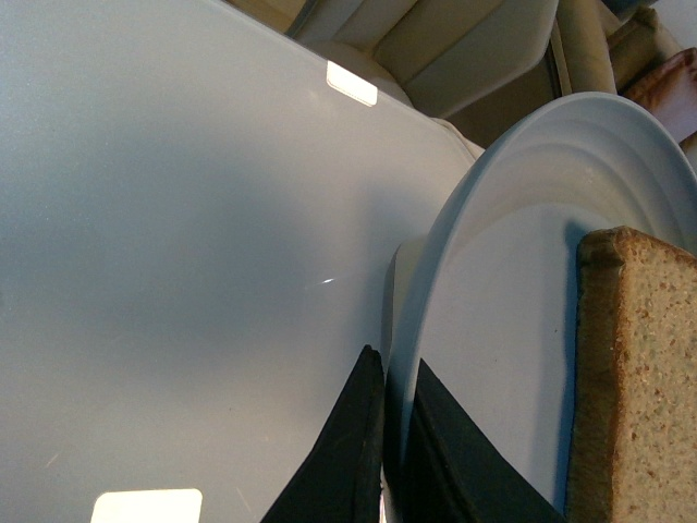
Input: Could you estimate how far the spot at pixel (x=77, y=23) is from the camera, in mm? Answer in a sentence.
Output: The camera sees the spot at pixel (x=77, y=23) at a depth of 376 mm.
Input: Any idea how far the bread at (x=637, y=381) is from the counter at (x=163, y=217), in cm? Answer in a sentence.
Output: The distance separating the bread at (x=637, y=381) and the counter at (x=163, y=217) is roughly 35.8 cm.
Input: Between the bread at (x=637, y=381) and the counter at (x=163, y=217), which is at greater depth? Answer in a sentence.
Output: Of the pair the bread at (x=637, y=381) and the counter at (x=163, y=217), the one farther out is the counter.
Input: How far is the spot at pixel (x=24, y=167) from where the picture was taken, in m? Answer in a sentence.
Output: Along the camera's viewing axis, the spot at pixel (x=24, y=167) is 0.324 m out.
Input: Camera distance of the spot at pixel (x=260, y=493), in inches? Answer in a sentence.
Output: The spot at pixel (x=260, y=493) sits 14.3 in from the camera.
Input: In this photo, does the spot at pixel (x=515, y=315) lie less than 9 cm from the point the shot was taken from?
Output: no
